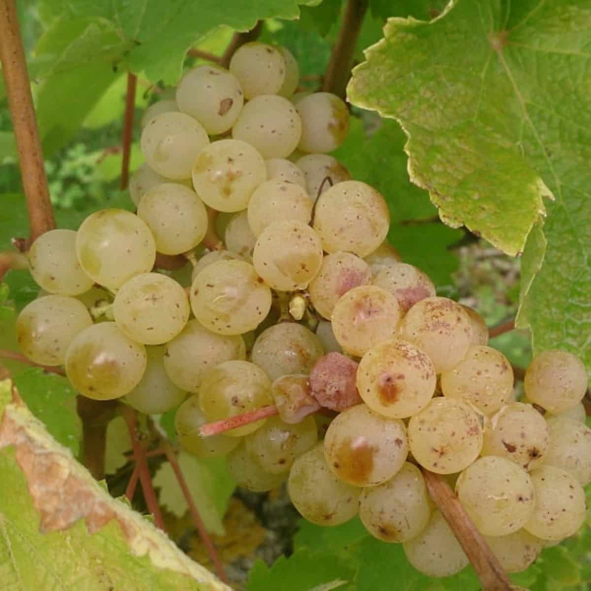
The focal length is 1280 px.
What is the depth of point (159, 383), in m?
0.281
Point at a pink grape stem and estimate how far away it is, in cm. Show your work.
Location: (237, 420)
Endpoints: (200, 432), (277, 408)
Apparent span = √((277 - 200)² + (432 - 408)²) = 81 px
Actual span ≈ 1.5 cm
Distance from the camera = focal length × actual span / apparent span = 1280 × 1.5 / 81 = 23.7 cm
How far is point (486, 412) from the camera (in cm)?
25.0
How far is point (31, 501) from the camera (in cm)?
22.8
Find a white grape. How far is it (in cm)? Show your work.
Location: (365, 446)
Endpoints: (324, 440), (407, 453)
Apparent span = √((407 - 324)² + (453 - 440)²) = 84 px
Actual span ≈ 1.6 cm
Distance from the camera = focal length × actual span / apparent span = 1280 × 1.6 / 84 = 24.4 cm
